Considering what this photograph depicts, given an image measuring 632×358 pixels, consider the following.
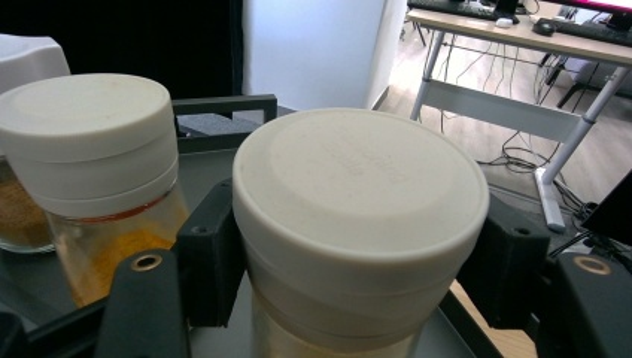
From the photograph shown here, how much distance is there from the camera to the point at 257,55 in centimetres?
175.6

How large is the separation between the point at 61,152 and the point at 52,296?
0.15 meters

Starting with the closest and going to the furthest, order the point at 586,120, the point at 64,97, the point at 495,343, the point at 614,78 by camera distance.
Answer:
the point at 64,97 < the point at 495,343 < the point at 614,78 < the point at 586,120

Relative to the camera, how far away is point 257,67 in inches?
70.91

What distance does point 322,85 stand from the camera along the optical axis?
5.641ft

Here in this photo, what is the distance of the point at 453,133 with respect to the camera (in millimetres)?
2027

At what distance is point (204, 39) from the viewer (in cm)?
130.7

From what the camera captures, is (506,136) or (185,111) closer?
(185,111)

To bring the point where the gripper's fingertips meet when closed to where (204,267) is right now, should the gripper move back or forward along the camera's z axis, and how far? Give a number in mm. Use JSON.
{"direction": "back", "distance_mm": 45}

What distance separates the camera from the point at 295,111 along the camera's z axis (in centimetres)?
185.9

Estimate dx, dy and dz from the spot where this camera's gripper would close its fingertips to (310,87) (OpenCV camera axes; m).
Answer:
(-0.033, -0.498, 1.634)

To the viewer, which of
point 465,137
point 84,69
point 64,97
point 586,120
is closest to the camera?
point 64,97

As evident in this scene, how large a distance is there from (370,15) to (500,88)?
1.62 meters

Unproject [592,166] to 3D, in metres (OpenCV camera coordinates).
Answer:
(1.674, -0.074, 1.941)

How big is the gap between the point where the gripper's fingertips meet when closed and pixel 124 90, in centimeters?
9.4

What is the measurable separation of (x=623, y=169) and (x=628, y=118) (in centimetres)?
101.7

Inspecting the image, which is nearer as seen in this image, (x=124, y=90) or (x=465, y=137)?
(x=124, y=90)

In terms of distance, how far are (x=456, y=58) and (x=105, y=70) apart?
2.27 meters

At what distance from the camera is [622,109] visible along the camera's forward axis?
275.5cm

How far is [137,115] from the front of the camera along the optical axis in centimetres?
11.2

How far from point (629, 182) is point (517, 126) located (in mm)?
630

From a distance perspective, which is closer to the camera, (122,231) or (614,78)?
(122,231)

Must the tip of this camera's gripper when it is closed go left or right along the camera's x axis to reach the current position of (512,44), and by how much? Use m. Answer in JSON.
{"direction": "right", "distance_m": 0.669}

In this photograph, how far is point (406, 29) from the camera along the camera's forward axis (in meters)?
3.64

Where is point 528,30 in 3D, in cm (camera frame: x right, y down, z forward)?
(77.9, -54.1, 117.4)

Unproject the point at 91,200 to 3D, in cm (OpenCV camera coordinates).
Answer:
(-7.9, 0.8, 11.4)

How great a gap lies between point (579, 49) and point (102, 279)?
4.613 ft
